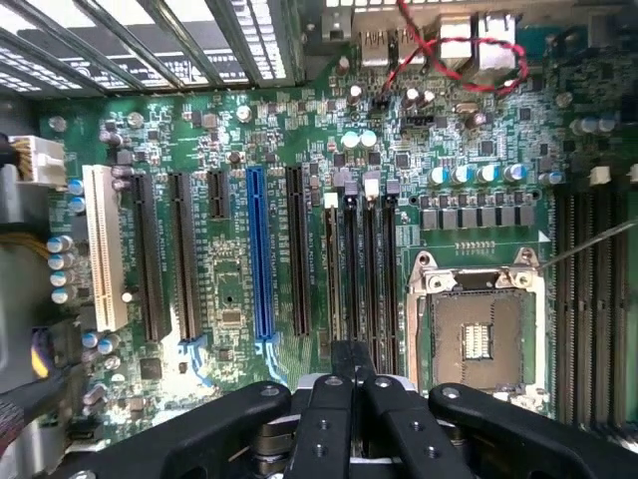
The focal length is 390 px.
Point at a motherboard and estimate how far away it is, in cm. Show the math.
Pixel: (237, 230)
Edge pixels: (53, 246), (615, 224)
Apparent size = √((615 - 53)² + (246 - 224)²) = 562 px
Real size ≈ 30.5 cm
Depth = focal length × real size / apparent size = 390 × 30.5 / 562 = 21.2 cm
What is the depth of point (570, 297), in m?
0.216
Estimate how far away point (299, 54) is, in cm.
17.9
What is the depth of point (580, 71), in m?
0.209
